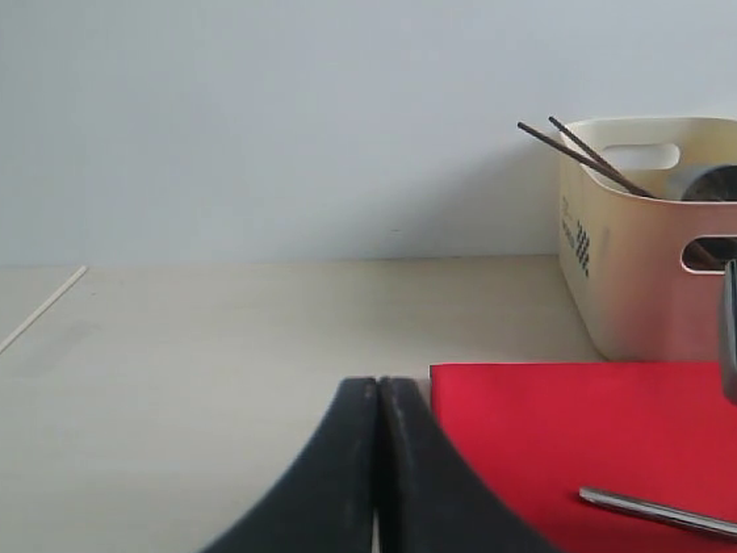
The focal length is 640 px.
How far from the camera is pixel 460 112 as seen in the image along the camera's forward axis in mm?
602

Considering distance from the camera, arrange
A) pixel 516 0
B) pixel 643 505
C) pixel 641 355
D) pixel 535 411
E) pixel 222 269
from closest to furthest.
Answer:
pixel 643 505 → pixel 535 411 → pixel 641 355 → pixel 516 0 → pixel 222 269

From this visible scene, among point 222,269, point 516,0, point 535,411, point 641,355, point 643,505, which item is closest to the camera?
point 643,505

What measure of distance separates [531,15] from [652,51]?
114 millimetres

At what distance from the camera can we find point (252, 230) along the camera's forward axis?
674 millimetres

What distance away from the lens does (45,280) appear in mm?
686

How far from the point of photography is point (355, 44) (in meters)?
0.575

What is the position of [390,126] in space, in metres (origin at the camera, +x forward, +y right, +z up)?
(0.612, 0.021, 0.143)

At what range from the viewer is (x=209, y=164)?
639 millimetres

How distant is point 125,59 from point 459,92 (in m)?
0.308

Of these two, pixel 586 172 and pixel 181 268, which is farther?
pixel 181 268

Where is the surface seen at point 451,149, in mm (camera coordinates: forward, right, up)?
(620, 80, 123)

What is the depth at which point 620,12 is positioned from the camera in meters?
0.551

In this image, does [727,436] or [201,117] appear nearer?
[727,436]

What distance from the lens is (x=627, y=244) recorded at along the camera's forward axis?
0.444 m

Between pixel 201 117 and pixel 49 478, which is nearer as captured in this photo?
pixel 49 478

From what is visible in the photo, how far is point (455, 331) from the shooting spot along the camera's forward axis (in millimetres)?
551

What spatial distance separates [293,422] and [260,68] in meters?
0.324

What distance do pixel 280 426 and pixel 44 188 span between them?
0.388 m

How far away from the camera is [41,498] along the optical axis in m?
0.408

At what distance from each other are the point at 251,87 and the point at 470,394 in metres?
0.350

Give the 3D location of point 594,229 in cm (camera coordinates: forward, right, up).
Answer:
(47.9, 16.8, 3.5)

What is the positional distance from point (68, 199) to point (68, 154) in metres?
0.049
